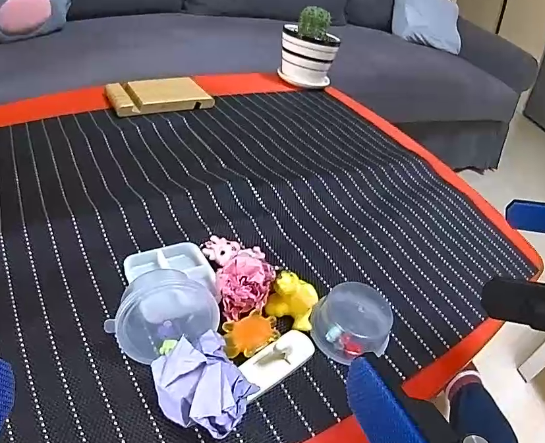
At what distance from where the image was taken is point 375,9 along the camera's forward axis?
145.1 centimetres

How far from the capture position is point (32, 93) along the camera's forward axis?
0.578 meters

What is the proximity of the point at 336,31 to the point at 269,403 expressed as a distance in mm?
1283

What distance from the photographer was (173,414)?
191 millimetres

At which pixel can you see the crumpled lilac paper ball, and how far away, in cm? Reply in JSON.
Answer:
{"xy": [203, 385], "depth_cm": 18.2}

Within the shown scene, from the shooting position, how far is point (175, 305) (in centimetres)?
21.6

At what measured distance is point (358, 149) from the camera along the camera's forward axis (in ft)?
1.672

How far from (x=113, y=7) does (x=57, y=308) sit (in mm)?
1069

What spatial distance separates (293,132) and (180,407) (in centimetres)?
38.6

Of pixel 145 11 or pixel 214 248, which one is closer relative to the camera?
pixel 214 248

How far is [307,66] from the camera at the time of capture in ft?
2.010

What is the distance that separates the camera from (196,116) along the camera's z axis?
1.611 feet

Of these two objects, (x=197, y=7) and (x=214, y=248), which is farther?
(x=197, y=7)

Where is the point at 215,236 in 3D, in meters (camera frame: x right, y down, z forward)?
(-0.043, 0.011, 0.308)

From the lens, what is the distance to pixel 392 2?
145.2 centimetres

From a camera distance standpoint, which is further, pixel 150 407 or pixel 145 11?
pixel 145 11

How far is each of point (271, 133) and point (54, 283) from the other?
32.1 cm

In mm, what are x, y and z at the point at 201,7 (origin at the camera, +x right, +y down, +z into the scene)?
(-191, -686, 1157)
